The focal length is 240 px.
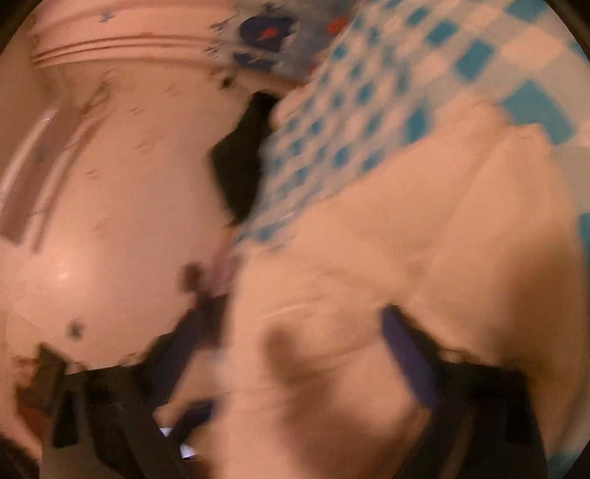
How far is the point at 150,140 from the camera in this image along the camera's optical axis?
43.80 inches

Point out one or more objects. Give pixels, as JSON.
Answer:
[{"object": "cream cloth", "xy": [407, 240]}]

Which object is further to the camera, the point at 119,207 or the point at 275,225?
the point at 119,207

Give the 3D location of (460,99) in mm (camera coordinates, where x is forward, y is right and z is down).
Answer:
(140, 144, -124)

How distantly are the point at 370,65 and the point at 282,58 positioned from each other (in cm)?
56.7

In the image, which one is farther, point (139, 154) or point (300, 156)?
point (139, 154)

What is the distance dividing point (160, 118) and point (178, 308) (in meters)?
1.15

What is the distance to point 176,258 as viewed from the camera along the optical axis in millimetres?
990

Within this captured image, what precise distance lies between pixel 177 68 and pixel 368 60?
1179 millimetres

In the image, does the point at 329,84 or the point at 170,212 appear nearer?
the point at 329,84

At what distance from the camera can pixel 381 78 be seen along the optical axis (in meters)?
0.34

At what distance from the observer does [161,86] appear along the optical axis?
42.08 inches

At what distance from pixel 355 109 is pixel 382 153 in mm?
227

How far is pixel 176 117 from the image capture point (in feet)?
3.94

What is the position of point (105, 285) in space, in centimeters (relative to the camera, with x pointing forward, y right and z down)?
(82.9, -89.2, 21.0)

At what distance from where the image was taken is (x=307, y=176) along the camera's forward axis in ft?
2.16

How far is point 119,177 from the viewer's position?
997 millimetres

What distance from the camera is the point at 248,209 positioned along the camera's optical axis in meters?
0.96
